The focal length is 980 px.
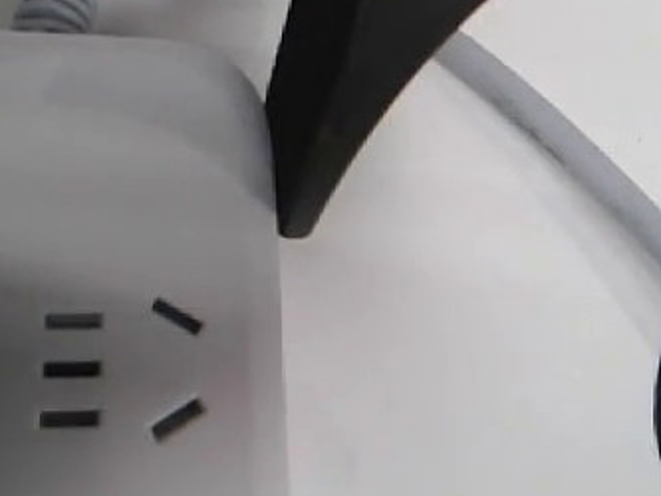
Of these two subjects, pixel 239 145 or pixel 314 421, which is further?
pixel 314 421

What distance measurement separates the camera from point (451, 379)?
0.18 m

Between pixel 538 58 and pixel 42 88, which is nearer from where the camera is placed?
pixel 42 88

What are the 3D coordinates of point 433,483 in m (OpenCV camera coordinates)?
(0.017, 0.040, 0.179)

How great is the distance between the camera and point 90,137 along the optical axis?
145 millimetres

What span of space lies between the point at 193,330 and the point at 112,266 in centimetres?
1.5

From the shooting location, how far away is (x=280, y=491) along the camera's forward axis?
14.3 centimetres

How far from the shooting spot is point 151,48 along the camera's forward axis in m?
0.15

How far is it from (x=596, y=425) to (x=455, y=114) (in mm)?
63

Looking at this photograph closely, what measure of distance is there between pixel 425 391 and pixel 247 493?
0.167ft

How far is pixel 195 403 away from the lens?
0.14 m

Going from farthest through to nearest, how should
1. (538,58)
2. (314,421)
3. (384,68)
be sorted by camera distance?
(538,58), (314,421), (384,68)

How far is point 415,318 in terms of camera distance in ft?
0.60

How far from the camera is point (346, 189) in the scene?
0.607 feet

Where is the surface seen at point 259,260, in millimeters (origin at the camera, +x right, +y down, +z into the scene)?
(-11, 2, 148)

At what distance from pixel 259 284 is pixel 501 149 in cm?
7.1

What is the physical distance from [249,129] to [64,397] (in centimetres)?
4.9

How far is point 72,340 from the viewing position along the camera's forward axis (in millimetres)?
138

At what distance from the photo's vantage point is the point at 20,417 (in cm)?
13.4

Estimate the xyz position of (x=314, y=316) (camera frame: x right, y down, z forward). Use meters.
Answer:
(-0.003, 0.012, 0.178)

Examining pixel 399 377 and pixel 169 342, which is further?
pixel 399 377

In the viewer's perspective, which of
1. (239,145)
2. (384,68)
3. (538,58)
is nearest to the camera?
(384,68)
